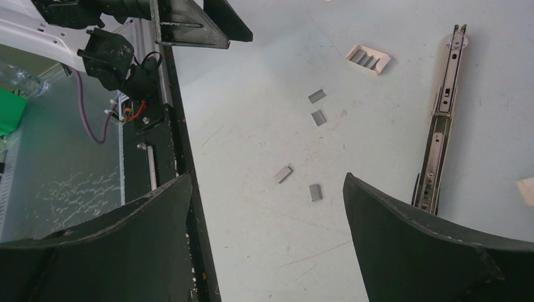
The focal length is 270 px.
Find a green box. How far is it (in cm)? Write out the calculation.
Location: (12, 102)
Edges: (13, 94), (13, 131)
Size in the image = 131 - 94 = 37 px
Actual size ≈ 10.5 cm
Distance from the camera = focal length · actual size / size in the image = 270 · 10.5 / 37 = 76.6 cm
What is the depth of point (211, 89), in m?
0.541
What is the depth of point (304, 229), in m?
0.371
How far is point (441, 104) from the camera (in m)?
0.344
